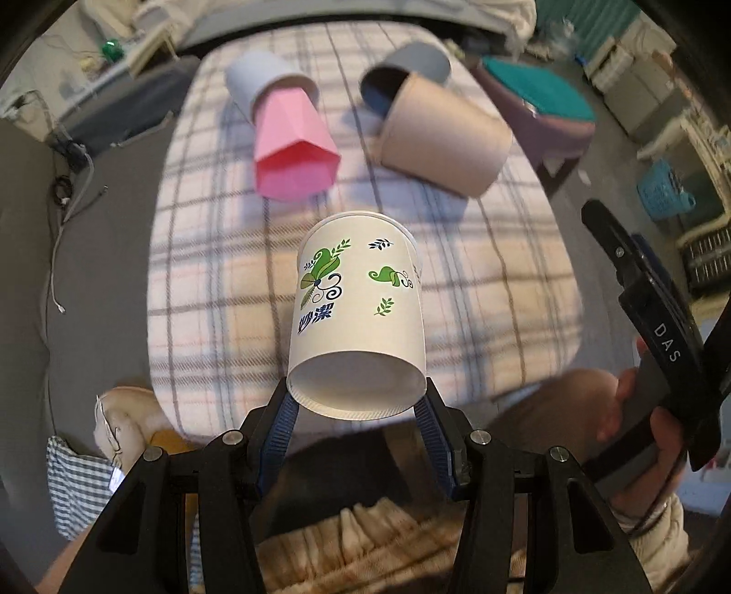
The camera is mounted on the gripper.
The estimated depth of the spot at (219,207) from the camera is 8.4 inches.
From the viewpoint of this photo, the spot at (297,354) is 3.7 inches away.
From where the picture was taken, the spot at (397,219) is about 8.5 inches away.
